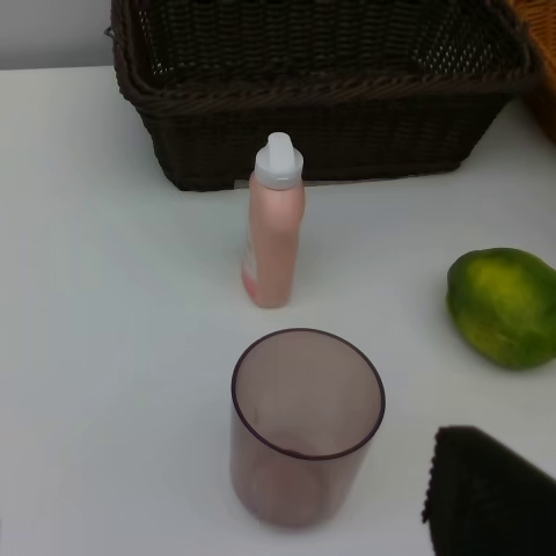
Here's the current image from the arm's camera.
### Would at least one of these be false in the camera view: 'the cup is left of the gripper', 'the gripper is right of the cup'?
yes

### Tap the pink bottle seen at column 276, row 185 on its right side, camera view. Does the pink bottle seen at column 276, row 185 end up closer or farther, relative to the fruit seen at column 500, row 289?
farther

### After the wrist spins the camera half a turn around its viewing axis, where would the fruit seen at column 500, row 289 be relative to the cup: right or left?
left

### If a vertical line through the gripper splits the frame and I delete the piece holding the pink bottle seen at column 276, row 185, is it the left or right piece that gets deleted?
right

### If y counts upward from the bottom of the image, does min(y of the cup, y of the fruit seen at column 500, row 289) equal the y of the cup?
yes

